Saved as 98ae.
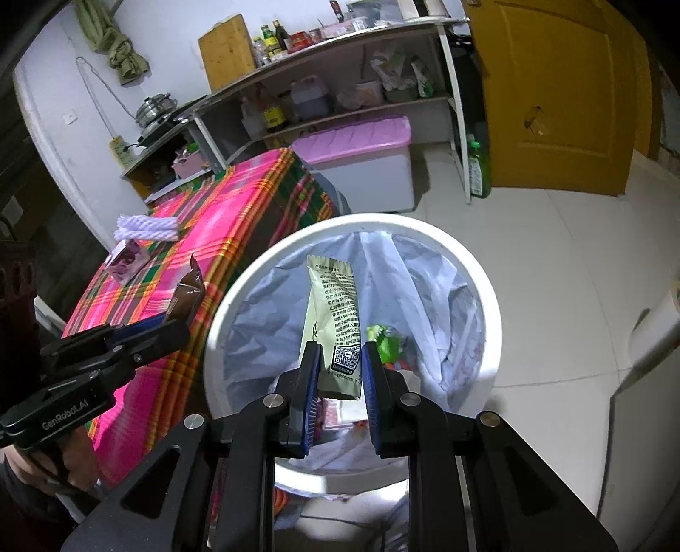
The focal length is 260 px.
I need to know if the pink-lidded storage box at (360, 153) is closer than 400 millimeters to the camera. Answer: No.
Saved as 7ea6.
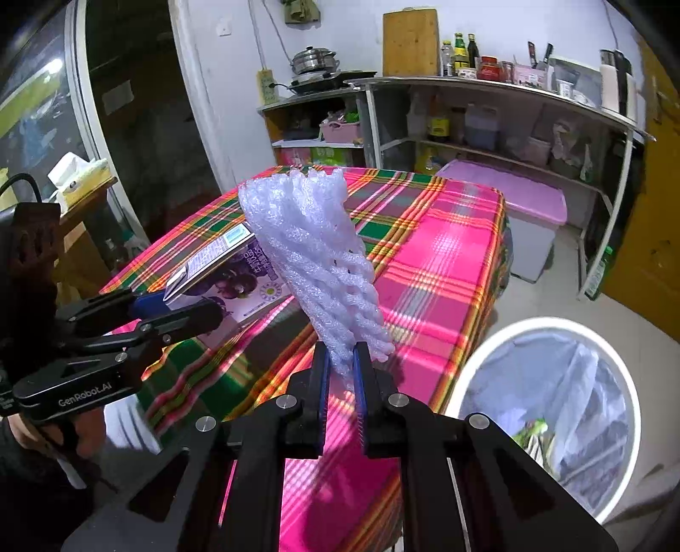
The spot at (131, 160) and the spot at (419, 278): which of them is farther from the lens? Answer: spot at (131, 160)
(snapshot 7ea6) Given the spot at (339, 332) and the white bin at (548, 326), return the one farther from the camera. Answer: white bin at (548, 326)
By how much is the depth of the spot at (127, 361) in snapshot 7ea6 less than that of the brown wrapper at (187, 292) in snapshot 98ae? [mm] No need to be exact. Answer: 74
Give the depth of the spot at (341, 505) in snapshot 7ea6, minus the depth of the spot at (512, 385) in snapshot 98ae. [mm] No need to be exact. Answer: -375
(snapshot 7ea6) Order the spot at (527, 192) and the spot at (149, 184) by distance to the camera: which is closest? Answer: spot at (527, 192)
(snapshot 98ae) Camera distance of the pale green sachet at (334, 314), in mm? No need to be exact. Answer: 128
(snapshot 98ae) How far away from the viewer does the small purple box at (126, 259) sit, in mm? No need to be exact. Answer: 309
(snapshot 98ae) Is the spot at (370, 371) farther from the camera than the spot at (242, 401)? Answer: No.
